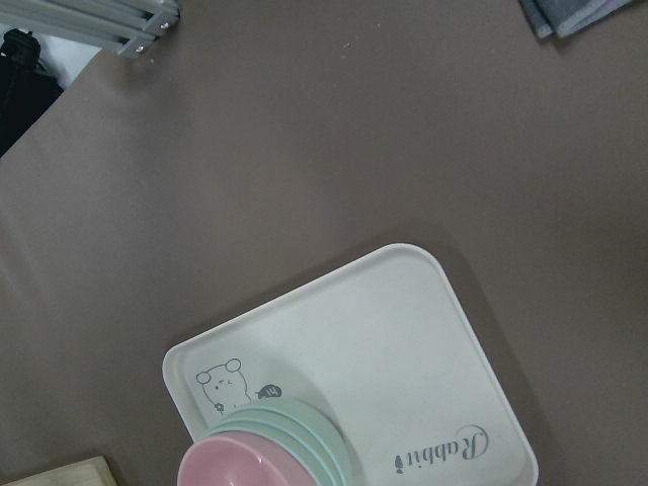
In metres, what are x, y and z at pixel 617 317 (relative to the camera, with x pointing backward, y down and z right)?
(-0.319, 0.052, 0.199)

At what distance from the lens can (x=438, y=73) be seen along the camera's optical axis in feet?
1.10

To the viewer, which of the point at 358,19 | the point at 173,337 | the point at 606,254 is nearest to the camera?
the point at 606,254

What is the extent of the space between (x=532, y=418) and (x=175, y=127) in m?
0.39

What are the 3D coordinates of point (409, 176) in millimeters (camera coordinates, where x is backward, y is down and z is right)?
(-356, -49, 64)

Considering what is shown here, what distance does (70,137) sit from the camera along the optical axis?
48.2cm

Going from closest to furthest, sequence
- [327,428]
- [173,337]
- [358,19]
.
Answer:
[358,19] → [327,428] → [173,337]

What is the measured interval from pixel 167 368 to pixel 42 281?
0.652 ft

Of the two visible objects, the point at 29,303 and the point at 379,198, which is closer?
the point at 379,198

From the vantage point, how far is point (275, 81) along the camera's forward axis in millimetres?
384

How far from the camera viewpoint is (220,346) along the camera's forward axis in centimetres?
45.1

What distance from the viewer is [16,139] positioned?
547 mm

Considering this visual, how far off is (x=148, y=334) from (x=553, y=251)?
390 millimetres

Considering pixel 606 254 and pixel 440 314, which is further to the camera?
pixel 440 314

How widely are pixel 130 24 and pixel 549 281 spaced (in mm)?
383

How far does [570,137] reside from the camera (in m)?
0.31

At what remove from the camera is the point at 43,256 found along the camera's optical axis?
1.738 feet

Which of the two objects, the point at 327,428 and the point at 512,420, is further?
the point at 327,428

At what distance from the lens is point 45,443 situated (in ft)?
1.94

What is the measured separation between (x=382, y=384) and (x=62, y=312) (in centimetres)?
37.8

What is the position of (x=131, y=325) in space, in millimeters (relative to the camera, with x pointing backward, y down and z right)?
(-495, 89, -205)

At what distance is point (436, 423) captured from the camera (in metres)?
0.38

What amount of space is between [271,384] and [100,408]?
0.24m
